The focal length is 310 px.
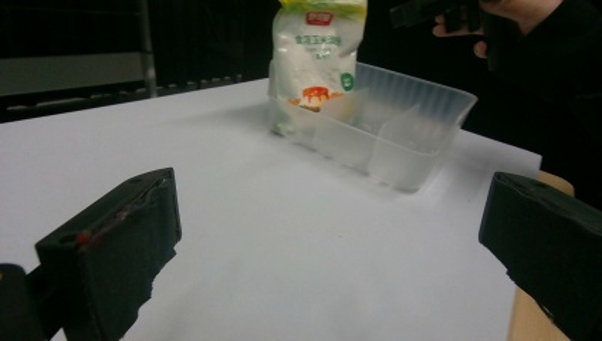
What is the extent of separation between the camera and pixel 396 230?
0.279 meters

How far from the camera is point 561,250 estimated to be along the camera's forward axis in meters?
0.066

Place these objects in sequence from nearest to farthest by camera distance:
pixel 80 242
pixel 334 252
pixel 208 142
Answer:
pixel 80 242 → pixel 334 252 → pixel 208 142

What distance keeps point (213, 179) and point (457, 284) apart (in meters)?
0.234

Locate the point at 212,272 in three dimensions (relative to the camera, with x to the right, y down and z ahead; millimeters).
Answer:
(-62, 70, 214)

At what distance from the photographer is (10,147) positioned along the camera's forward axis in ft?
1.015

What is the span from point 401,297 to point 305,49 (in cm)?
30.9

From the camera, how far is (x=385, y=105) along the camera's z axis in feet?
1.454

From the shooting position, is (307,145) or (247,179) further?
(307,145)

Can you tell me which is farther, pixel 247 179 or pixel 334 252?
pixel 247 179

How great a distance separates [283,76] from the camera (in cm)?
39.4

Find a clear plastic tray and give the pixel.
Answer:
[403, 135]

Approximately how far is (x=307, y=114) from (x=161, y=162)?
171 millimetres

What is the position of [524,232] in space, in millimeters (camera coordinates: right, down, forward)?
(55, 15, 75)

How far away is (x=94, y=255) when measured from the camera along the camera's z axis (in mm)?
55

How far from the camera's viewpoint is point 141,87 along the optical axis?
2.183 metres

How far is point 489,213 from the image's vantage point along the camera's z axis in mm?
87

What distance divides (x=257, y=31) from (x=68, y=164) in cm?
137.6
